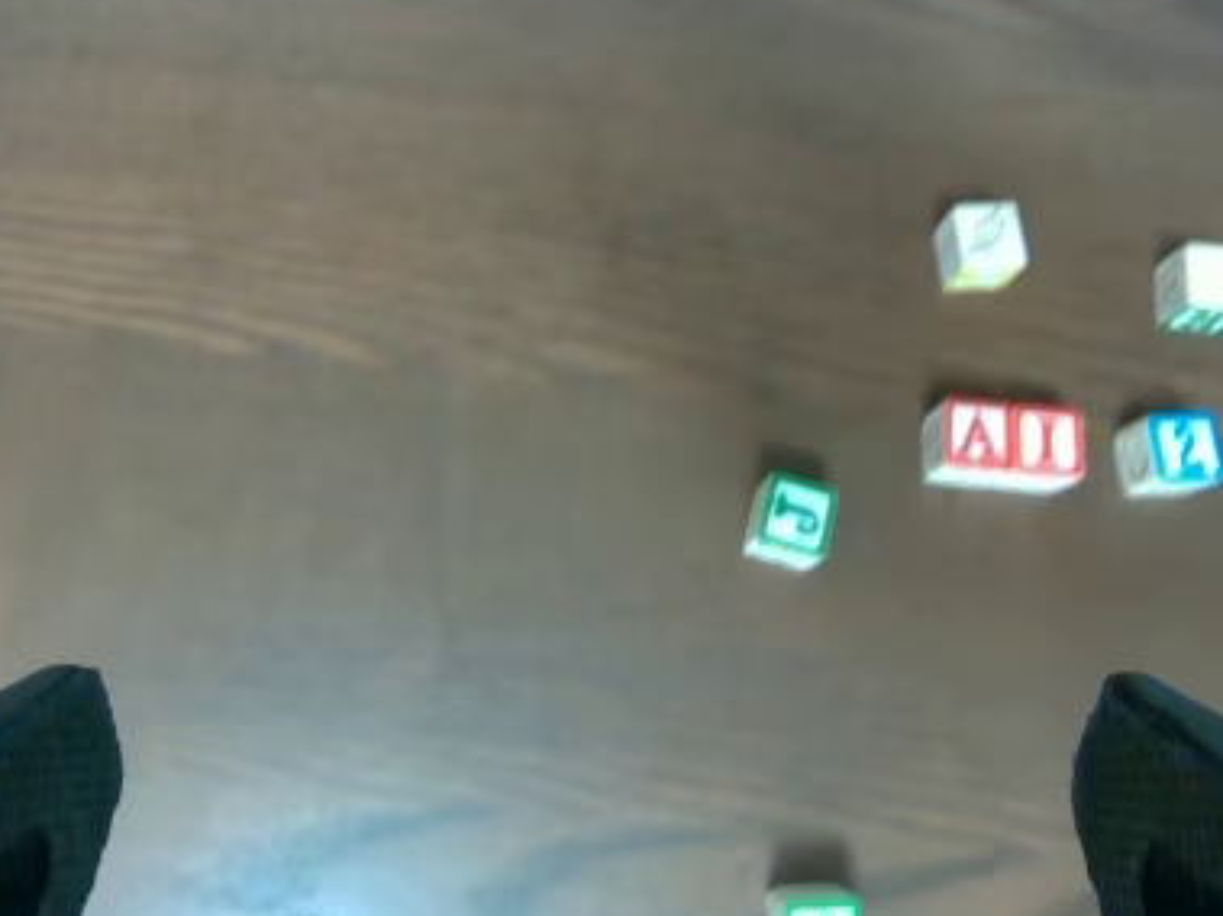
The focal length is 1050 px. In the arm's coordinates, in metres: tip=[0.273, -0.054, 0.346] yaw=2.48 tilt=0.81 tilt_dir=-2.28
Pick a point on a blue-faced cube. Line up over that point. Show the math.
Blue-faced cube: pixel (1166, 446)
Where the gripper would land: (536, 734)
Error right in the image ≈ 0.265 m
Error up in the image ≈ 0.117 m
Image right, in the arm's axes = (cos(yaw), sin(yaw)) = (cos(2.48), sin(2.48)) = (-0.789, 0.614)
Image up, in the arm's axes = (-sin(yaw), cos(yaw)) = (-0.614, -0.789)
Move = error right × image right + error up × image up = 0.265 × (-0.789, 0.614) + 0.117 × (-0.614, -0.789) = (-0.281, 0.070) m
New position = tip + move = (0.273, -0.054) + (-0.281, 0.070) = (-0.008, 0.016) m
Distance to move = √((-0.281)² + 0.070²) = 0.290 m
Lined up already (within 0.02 m)? 0.290 ≥ 0.02, so no
